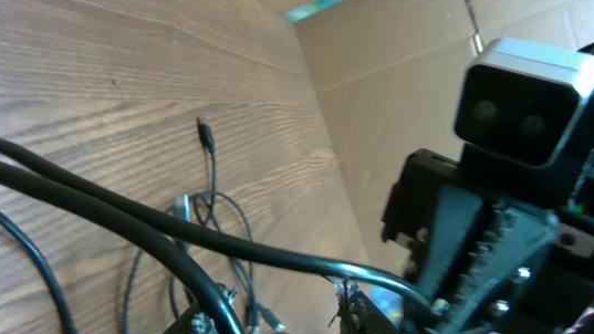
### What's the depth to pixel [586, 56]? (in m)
0.137 meters

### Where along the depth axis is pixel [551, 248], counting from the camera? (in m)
0.169 meters

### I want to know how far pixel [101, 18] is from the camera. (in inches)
13.4 inches

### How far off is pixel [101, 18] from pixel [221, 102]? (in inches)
7.8 inches

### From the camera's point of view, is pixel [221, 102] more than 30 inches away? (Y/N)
N

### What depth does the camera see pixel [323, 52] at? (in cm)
103.9 centimeters

